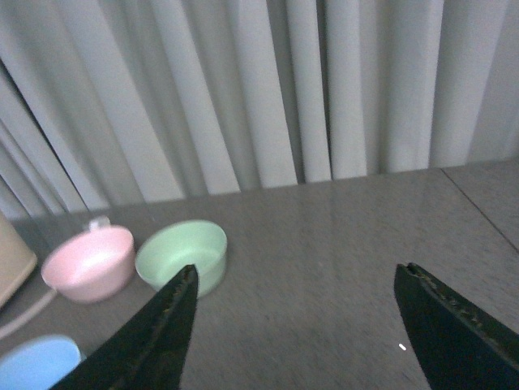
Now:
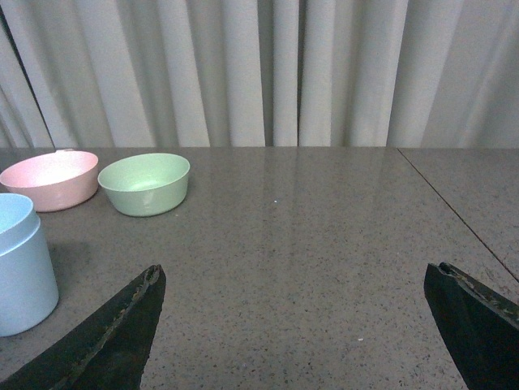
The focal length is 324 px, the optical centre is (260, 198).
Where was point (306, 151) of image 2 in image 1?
[342, 186]
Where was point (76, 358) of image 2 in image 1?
on the gripper
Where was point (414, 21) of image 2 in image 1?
[450, 33]
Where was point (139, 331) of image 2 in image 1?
on the gripper
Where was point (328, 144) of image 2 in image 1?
[365, 172]
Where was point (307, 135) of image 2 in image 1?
[341, 166]
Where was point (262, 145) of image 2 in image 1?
[294, 182]
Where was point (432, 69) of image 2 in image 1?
[475, 81]
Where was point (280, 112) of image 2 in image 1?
[310, 148]
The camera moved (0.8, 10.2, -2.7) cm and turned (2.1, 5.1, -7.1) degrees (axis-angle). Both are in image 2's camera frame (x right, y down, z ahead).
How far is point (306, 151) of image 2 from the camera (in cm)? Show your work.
Same point in image 1: (342, 186)
Lens distortion: small
Without the rotation = (342, 186) rotated by (-2.1, -5.1, 7.1) degrees = (312, 206)
Parallax in y = 206 - 151 = 55 px
Pixels from centre = 206 - 198 = 8 px
Depth = (focal length × move down - pixels from centre × move ahead) / parallax = (324 × 10.2 - 8 × (-2.7)) / 55 = (3304.8 - (-21.6)) / 55 = 3326.4 / 55 = 60.5 cm
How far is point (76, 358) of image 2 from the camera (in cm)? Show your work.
Same point in image 1: it moves with the camera, so can't triangulate
Estimated depth ≈ 6.2 cm
